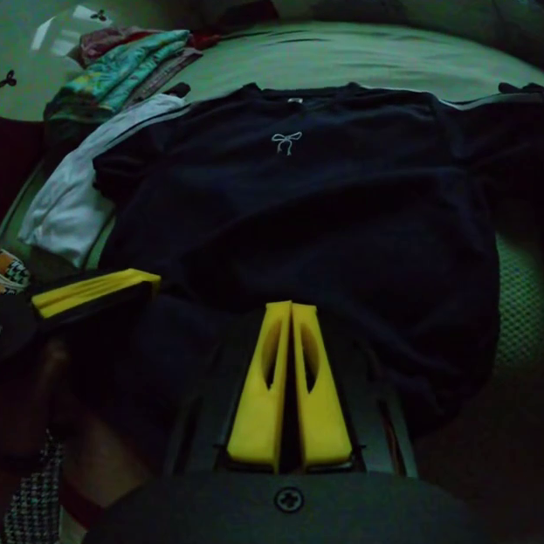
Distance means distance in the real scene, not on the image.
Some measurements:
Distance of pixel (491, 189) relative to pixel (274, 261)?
26.1 cm
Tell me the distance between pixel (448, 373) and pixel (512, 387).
7.7 cm
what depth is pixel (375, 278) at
20.1 cm
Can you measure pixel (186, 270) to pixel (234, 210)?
8.5 cm
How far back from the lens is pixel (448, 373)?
15.4 cm
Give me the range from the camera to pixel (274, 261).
23.8 cm
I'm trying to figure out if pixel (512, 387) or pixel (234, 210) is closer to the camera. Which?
Pixel (512, 387)
